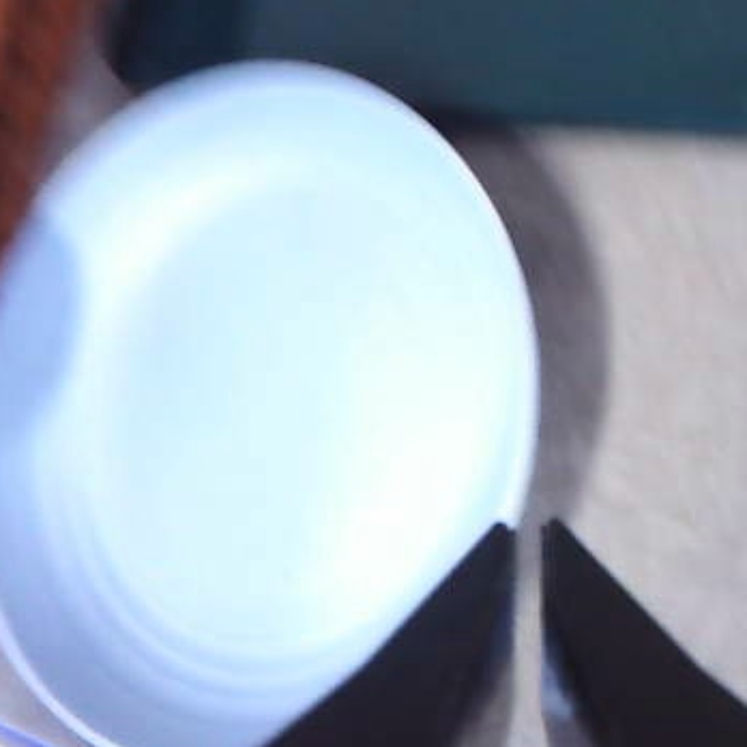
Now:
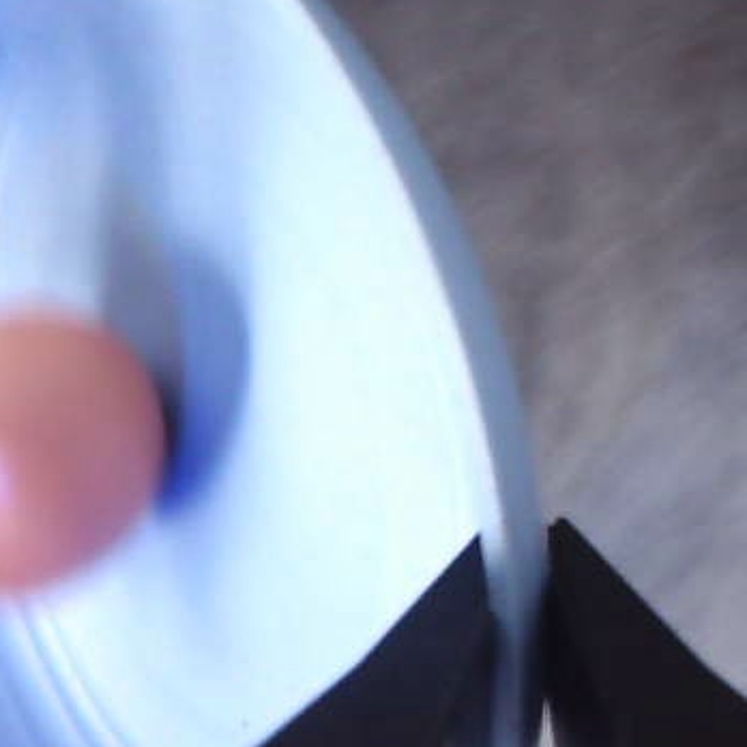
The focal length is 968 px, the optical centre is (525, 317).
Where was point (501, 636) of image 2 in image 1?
on the gripper
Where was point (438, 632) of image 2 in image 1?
on the gripper
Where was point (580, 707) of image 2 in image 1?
on the gripper
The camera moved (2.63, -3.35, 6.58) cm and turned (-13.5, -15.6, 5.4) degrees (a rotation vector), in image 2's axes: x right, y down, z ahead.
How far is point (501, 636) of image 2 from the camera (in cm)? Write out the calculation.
Match in image 1: it moves with the camera, so can't triangulate
Depth ≈ 9.4 cm
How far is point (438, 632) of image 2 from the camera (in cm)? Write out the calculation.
Match in image 1: it moves with the camera, so can't triangulate
Depth ≈ 9.1 cm
